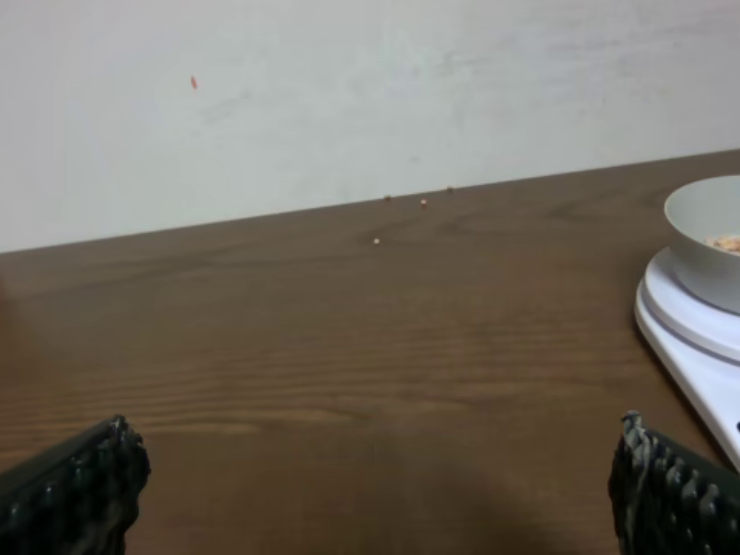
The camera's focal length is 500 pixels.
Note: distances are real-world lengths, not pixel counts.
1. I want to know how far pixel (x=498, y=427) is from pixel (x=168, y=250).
44.4 cm
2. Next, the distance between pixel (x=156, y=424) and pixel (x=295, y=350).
10.9 cm
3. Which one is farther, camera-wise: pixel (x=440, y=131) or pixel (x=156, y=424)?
pixel (x=440, y=131)
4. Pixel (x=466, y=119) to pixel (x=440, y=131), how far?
3.2 cm
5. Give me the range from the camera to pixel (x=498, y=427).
29.5 cm
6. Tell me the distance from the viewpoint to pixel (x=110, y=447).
8.8 cm
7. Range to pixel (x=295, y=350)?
39.0 cm
